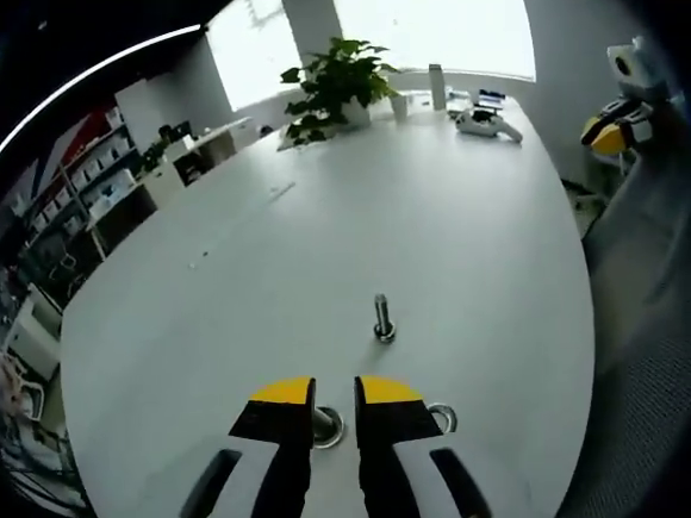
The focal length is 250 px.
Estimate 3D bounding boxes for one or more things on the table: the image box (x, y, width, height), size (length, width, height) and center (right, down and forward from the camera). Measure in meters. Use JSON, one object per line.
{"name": "metal bolt", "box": [374, 294, 22, 49], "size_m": [0.016, 0.013, 0.061], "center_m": [0.033, 0.055, 0.212]}

